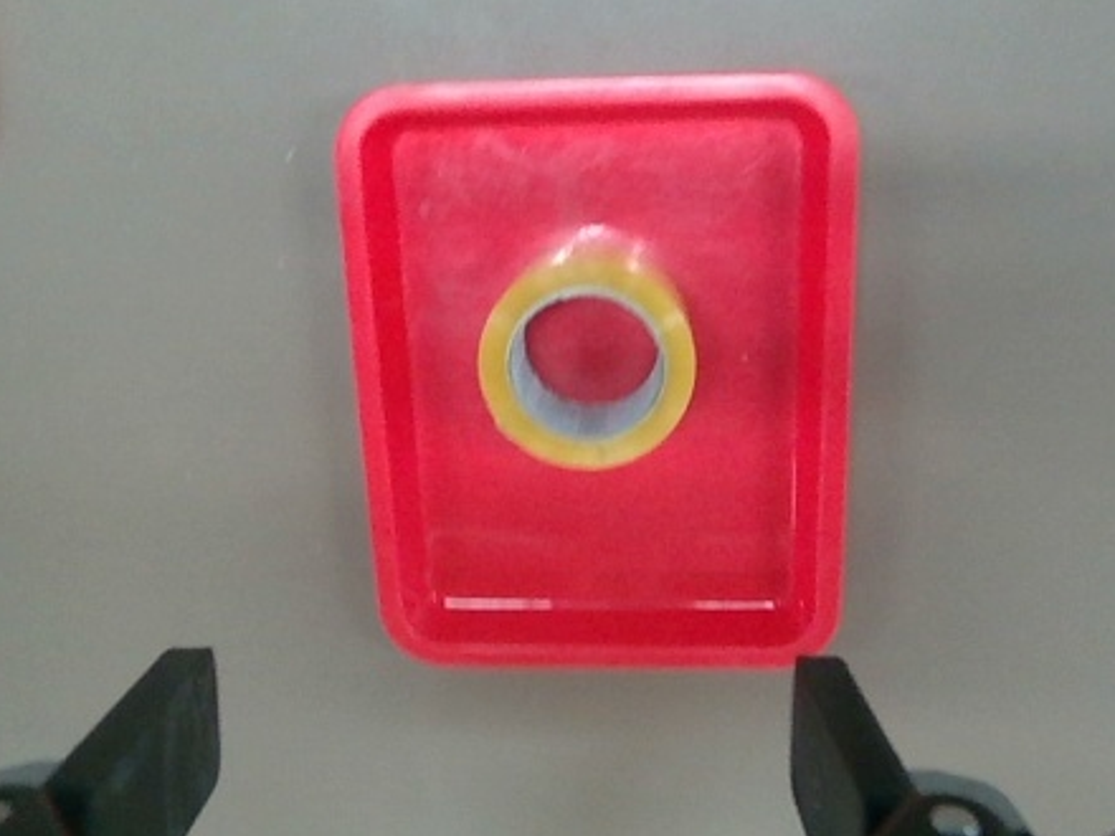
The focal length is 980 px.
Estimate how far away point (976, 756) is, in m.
0.600
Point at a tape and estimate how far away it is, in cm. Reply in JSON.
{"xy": [563, 431], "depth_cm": 51.5}
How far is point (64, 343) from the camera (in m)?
0.573
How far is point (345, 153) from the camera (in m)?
0.501
